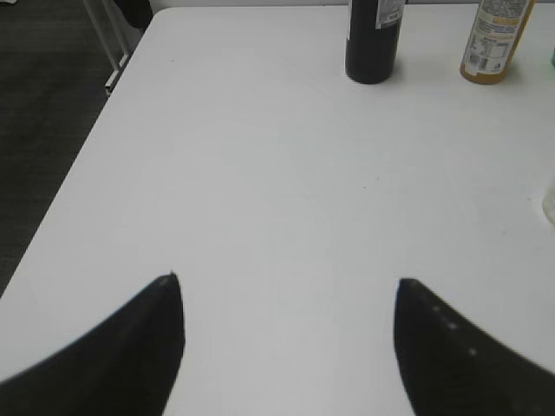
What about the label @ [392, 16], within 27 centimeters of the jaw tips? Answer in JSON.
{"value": false}
